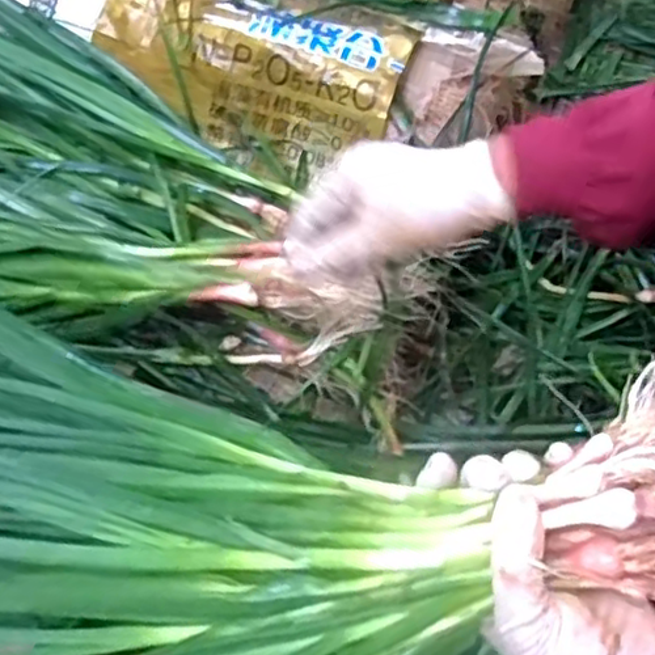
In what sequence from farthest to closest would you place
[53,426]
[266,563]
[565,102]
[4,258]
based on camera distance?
[565,102], [4,258], [53,426], [266,563]

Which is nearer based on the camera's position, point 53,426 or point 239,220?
point 53,426

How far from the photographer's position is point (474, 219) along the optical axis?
1.404ft

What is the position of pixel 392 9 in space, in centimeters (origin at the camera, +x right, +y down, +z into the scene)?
(5.6, -28.6, 65.9)

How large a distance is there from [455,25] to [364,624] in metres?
0.493

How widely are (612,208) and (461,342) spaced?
344 millimetres

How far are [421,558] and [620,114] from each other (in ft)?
0.794

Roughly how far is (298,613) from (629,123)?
285 millimetres

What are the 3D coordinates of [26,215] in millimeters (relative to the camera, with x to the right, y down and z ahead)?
(-213, -87, 595)

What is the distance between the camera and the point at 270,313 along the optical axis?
595 mm

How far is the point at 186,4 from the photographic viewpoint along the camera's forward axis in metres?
0.639

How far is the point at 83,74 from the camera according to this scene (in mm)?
645

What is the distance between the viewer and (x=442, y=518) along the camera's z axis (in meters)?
0.378

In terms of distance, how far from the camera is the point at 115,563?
42.0cm

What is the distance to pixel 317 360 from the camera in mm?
608

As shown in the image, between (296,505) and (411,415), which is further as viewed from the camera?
(411,415)

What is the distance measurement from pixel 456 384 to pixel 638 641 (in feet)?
1.254

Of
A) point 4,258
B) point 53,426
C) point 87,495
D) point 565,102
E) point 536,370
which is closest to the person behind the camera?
point 87,495

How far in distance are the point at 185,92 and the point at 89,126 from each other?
0.260 ft

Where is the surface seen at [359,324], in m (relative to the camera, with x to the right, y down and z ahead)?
(0.026, -0.006, 0.587)

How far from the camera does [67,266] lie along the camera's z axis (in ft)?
1.947

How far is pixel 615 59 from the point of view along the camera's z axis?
0.920 m

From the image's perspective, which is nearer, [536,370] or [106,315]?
[106,315]
